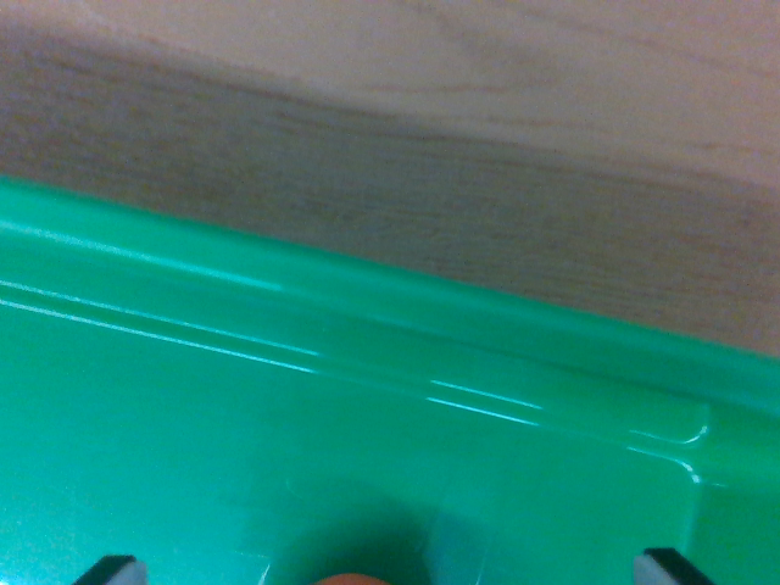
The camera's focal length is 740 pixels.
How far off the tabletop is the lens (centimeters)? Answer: 28.6 centimeters
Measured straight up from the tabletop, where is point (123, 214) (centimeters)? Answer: 13.1 centimeters
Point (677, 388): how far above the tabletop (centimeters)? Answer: 13.2 centimeters
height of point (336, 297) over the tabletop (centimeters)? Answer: 13.1 centimeters
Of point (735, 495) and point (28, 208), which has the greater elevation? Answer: Point (28, 208)
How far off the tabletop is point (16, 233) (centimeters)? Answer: 13.1 centimeters
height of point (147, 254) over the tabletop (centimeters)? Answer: 13.2 centimeters
